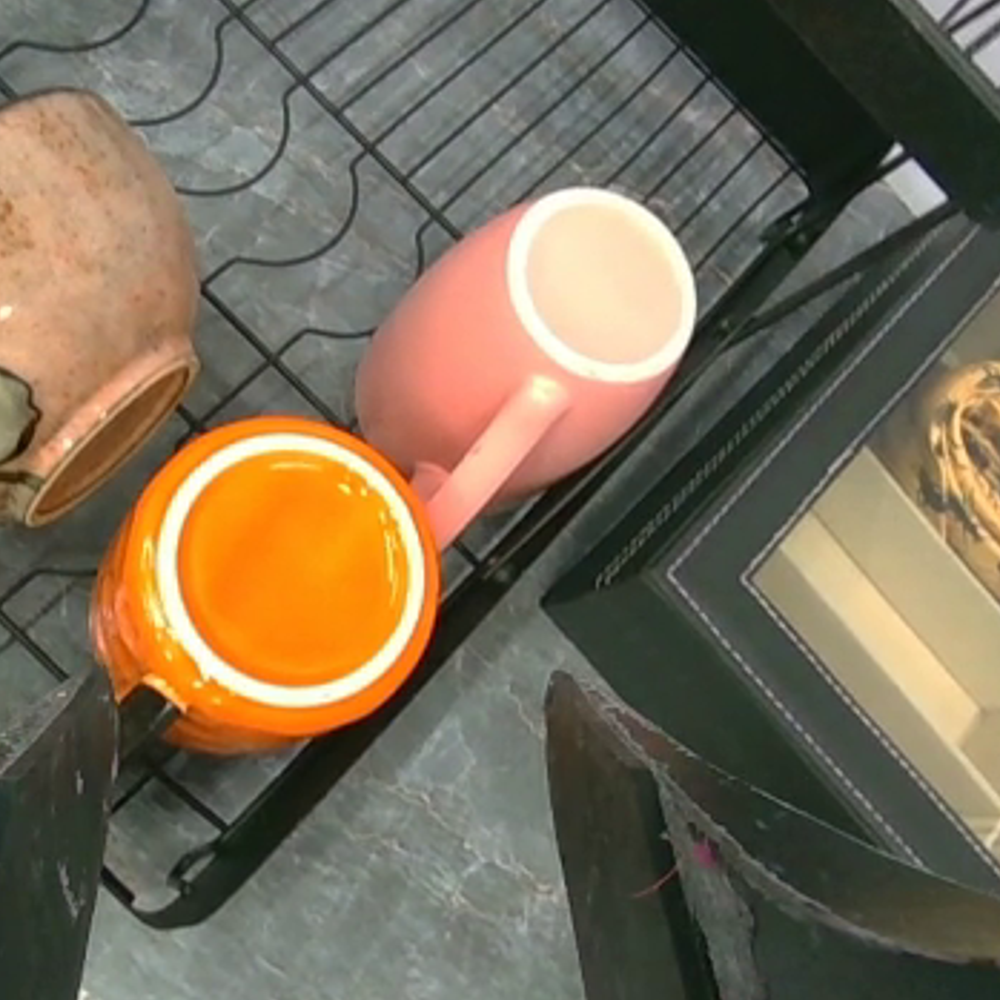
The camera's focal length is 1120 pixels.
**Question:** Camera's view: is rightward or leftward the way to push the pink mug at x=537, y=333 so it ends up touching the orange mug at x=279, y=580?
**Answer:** leftward

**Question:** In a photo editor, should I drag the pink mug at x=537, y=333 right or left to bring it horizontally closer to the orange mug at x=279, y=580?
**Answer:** left

